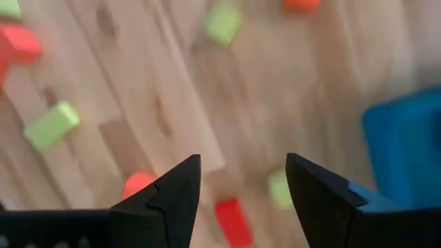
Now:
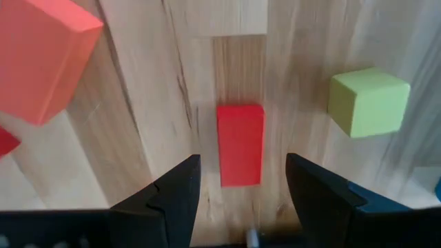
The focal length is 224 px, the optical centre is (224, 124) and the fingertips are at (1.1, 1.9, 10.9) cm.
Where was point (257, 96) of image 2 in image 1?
[233, 193]
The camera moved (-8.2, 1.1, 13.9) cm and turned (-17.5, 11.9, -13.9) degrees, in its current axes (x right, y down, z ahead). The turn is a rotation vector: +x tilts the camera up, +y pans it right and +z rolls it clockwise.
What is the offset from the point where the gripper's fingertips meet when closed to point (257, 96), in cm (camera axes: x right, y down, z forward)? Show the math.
Same point in image 1: (233, 193)
Lens distortion: small
Without the rotation = (233, 193) rotated by (17.5, -11.9, 13.9) degrees = (179, 118)
Parallax in x = 179 - 257 = -78 px
Pixels from centre = 179 - 224 = -45 px
Depth = (focal length * move right - pixels from centre * move ahead) / parallax = (224 * (-8.2) - (-45) * 13.9) / (-78) = (-1836.8 - (-625.5)) / (-78) = -1211.3 / (-78) = 15.5 cm
Right of the camera = (x - centre x) * depth / focal length = (257 - 224) * 15.5 / 224 = 2.3 cm
Down from the camera = (y - centre y) * depth / focal length = (96 - 124) * 15.5 / 224 = -1.9 cm
From the fingertips = (right, down, depth) - fingertips = (2.3, -1.9, 15.5) - (1.1, 1.9, 10.9) = (1.2, -3.8, 4.6) cm
Between the fingers? no
